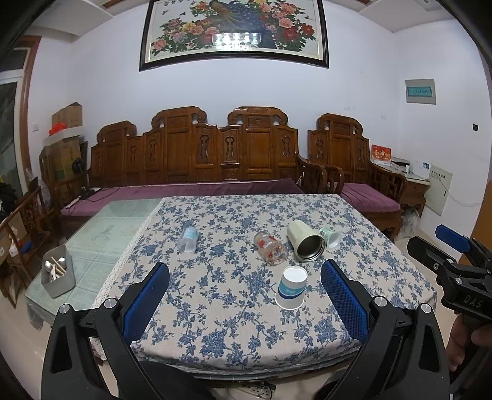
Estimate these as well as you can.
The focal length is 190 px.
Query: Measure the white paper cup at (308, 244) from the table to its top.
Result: 0.090 meters
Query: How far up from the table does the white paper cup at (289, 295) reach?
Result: 0.085 meters
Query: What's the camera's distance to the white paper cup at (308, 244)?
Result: 0.548 meters
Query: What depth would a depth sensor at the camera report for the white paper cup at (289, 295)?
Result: 0.360 meters
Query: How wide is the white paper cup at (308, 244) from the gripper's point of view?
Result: 0.087 meters
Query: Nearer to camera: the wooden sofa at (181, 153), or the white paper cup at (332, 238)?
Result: the white paper cup
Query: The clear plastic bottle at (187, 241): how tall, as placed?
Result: 0.055 meters
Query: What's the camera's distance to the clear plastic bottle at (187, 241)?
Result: 0.542 meters
